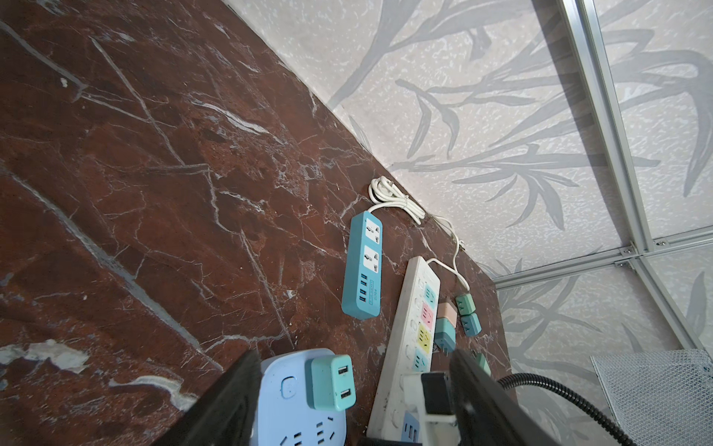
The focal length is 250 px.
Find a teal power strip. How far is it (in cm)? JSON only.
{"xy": [360, 294], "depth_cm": 35.1}
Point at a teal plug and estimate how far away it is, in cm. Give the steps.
Position in the image: (332, 375)
Edge pixels: (311, 385), (354, 381)
Apparent size = √((354 − 311)² + (385 − 381)²) = 43 px
Actual size ≈ 4.1 cm
Depth = focal length × actual size / apparent size = 250 × 4.1 / 43 = 23.8 cm
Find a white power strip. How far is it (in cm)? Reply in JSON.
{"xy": [392, 425], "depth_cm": 31.3}
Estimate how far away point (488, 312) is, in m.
0.744
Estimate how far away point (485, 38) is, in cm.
42.8
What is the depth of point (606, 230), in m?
0.683
